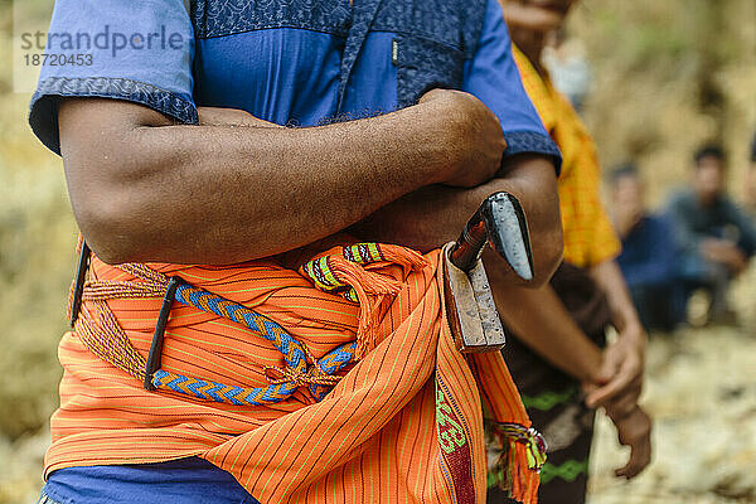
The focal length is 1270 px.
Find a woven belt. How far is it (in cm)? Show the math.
Position in the image: (217, 306)
Opposite edges: (73, 301), (335, 382)
Size in pixels = √((335 - 73)² + (382 - 301)²) = 274 px
Real size ≈ 20.5 cm
Distance = focal length × real size / size in pixels = 1270 × 20.5 / 274 = 95.0 cm
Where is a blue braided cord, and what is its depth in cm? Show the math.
Position in the image: (269, 334)
Opposite edges: (155, 372), (344, 367)
Size in pixels = √((344 - 155)² + (372 - 367)²) = 189 px
Real size ≈ 14.1 cm
Distance = focal length × real size / size in pixels = 1270 × 14.1 / 189 = 94.7 cm
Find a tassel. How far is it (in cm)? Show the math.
Position in the image: (366, 297)
Opposite edges: (355, 263), (374, 347)
Size in pixels = √((374 - 355)² + (347 - 263)²) = 86 px
Real size ≈ 6.3 cm
Distance = focal length × real size / size in pixels = 1270 × 6.3 / 86 = 93.0 cm
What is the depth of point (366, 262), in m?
0.960
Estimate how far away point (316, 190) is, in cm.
90.3
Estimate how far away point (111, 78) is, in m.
0.902
